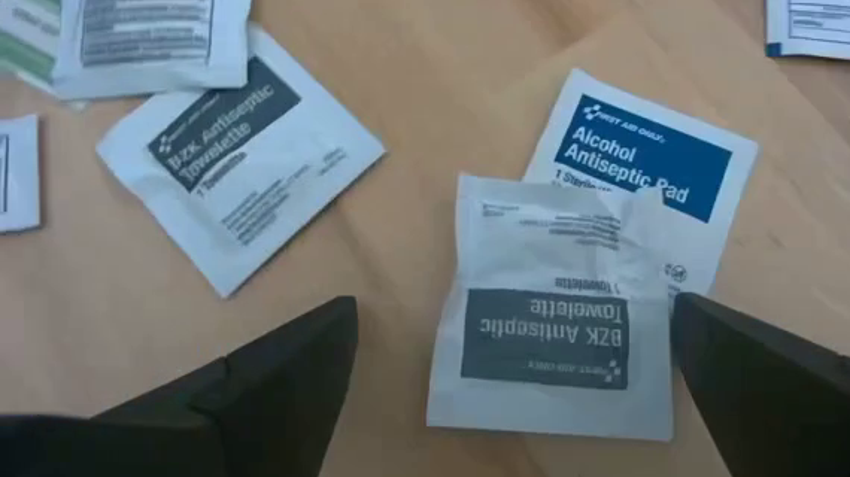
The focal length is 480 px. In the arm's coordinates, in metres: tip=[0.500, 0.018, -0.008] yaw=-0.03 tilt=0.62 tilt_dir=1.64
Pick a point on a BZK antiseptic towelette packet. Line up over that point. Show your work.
BZK antiseptic towelette packet: at (548, 315)
Spot straight below the gripper: (519, 314)
Offset right in the picture ≈ 0.006 m
Offset up in the picture ≈ 0.000 m
Picture right, in the arm's axes = (cos(yaw), sin(yaw)) = (cos(-0.03), sin(-0.03)) = (1.000, -0.030)
Picture up, in the arm's axes = (-sin(yaw), cos(yaw)) = (0.030, 1.000)
Move = offset right · picture right + offset up · picture up = 0.006 · (1.000, -0.030) + 0.000 · (0.030, 1.000) = (0.006, 0.000) m
New position = tip + move = (0.500, 0.018) + (0.006, 0.000) = (0.506, 0.018) m
Distance to move = √(0.006² + 0.000²) = 0.006 m
Lined up already (within 0.02 m)? 0.006 < 0.02, so yes
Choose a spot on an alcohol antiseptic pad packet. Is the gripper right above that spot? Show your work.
Alcohol antiseptic pad packet: at (656, 146)
Spot straight below the gripper: (519, 314)
Offset right in the picture ≈ 0.035 m
Offset up in the picture ≈ 0.041 m
Picture right, in the arm's axes = (cos(yaw), sin(yaw)) = (cos(-0.03), sin(-0.03)) = (1.000, -0.030)
Picture up, in the arm's axes = (-sin(yaw), cos(yaw)) = (0.030, 1.000)
Move = offset right · picture right + offset up · picture up = 0.035 · (1.000, -0.030) + 0.041 · (0.030, 1.000) = (0.036, 0.040) m
New position = tip + move = (0.500, 0.018) + (0.036, 0.040) = (0.536, 0.058) m
Distance to move = √(0.036² + 0.040²) = 0.054 m
Lined up (within 0.02 m)? 0.054 ≥ 0.02, so no
